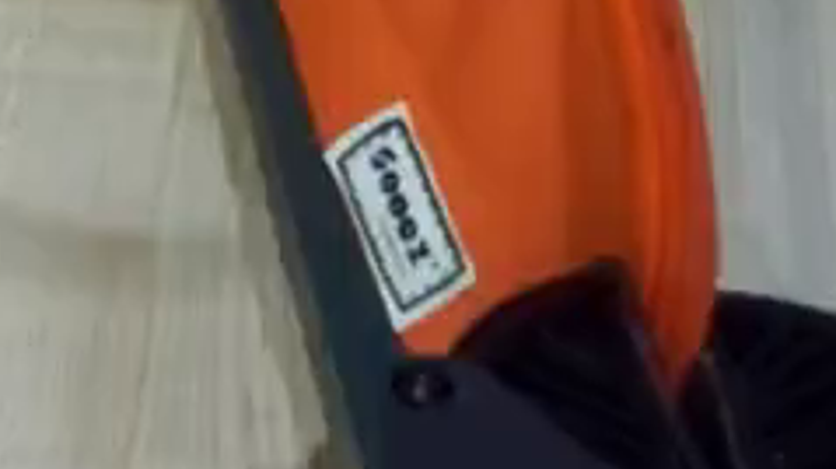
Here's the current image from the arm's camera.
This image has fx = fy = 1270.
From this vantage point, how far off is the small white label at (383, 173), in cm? 21.3 cm
